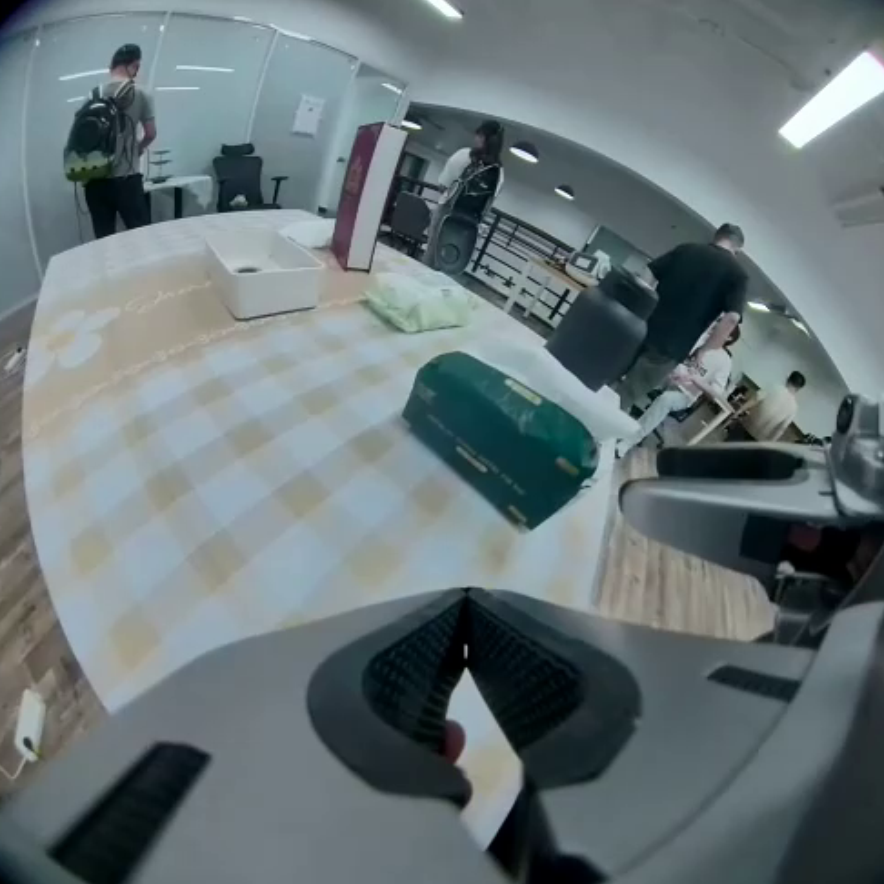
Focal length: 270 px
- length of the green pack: 15.6 cm.
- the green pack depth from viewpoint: 20.2 cm.
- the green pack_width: 9.3 cm.
